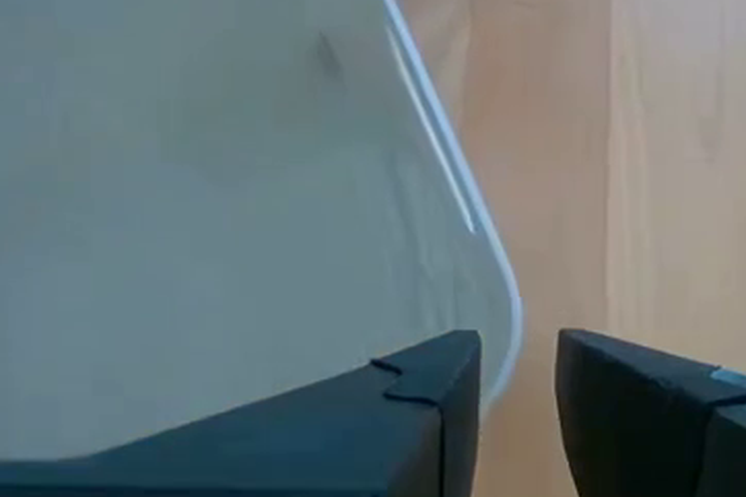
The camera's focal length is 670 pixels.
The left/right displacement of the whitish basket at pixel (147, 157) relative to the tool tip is twelve centimetres left.
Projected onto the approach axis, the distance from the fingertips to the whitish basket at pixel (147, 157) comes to thirteen centimetres.
